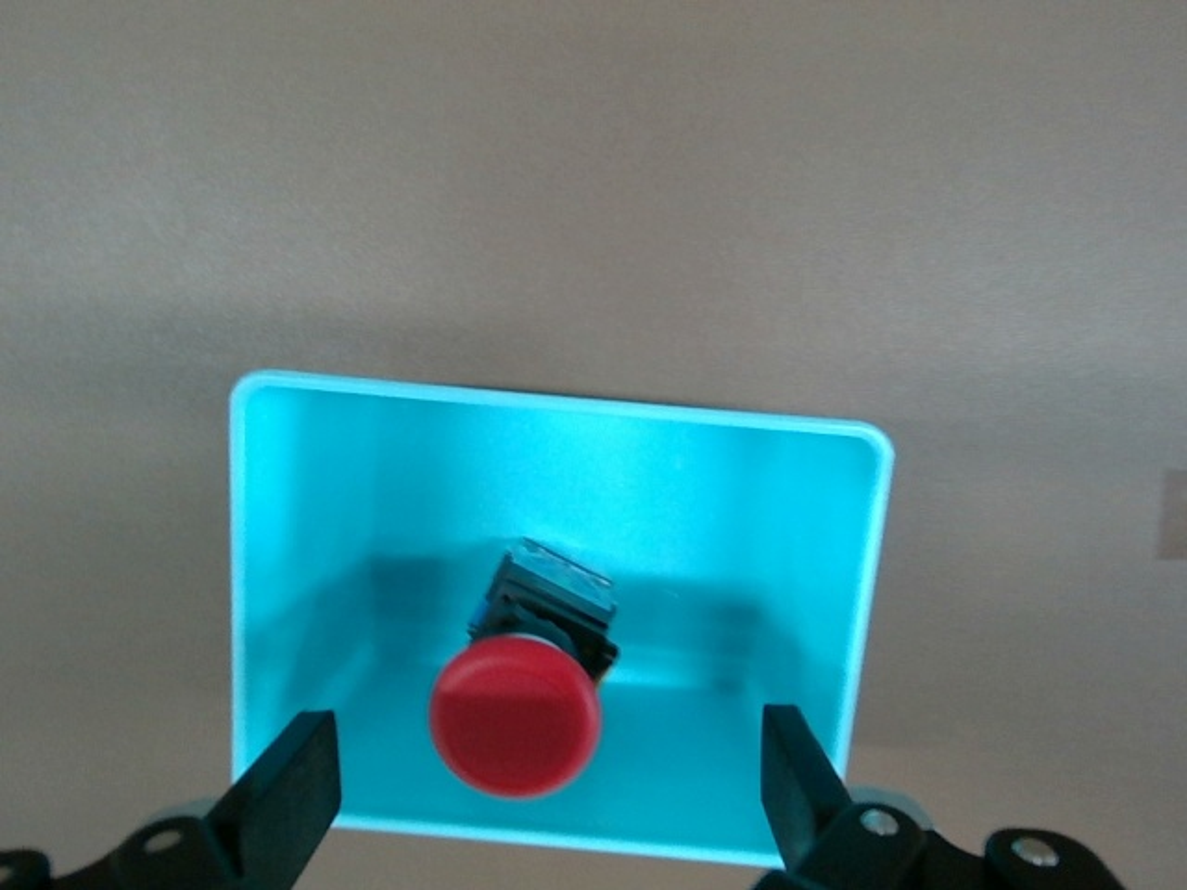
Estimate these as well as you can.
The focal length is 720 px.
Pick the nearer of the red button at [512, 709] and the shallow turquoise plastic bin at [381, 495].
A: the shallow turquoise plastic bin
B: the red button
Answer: B
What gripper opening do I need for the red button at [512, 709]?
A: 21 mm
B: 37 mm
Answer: B
